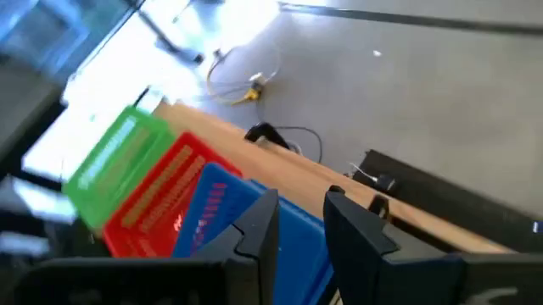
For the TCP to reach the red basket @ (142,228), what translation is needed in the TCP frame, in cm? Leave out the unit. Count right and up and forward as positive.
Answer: (-17.4, -14.5, 18.1)
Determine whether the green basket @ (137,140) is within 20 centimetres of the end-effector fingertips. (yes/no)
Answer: no
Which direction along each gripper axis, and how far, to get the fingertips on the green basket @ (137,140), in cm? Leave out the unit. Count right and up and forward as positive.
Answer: (-21.1, -6.4, 27.6)
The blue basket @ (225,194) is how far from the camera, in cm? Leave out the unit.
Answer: 27.0
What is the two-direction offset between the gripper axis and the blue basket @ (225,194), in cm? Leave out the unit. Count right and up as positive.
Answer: (-6.2, -7.7)
